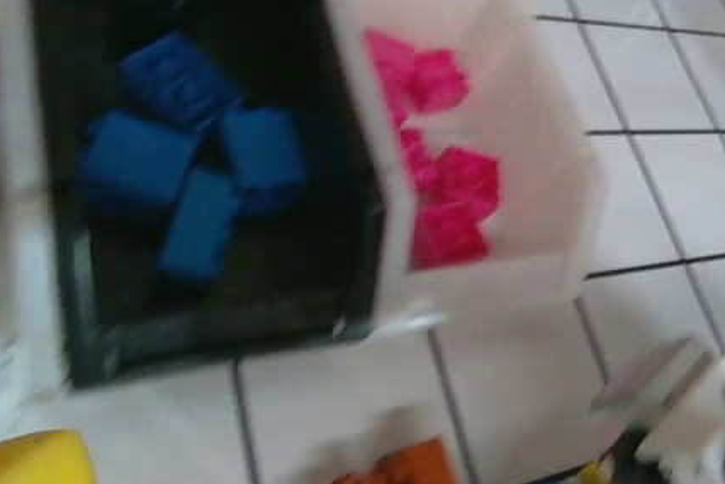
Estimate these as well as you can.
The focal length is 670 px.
**If the aim is to nudge the magenta-pink lego @ x=411, y=135 so it ends up further from the blue brick @ x=167, y=75, should the gripper contact the magenta-pink lego @ x=411, y=135 on its left or right side from the camera's perspective?**
Left

**Sliding the pink lego @ x=469, y=174 toward the blue brick @ x=167, y=75? Push it left or right, as the camera sees it?**
Left

**Discarding the one that sits lower in the picture, which of the blue brick @ x=167, y=75 or the pink lego @ x=469, y=174 is kept?**
The blue brick

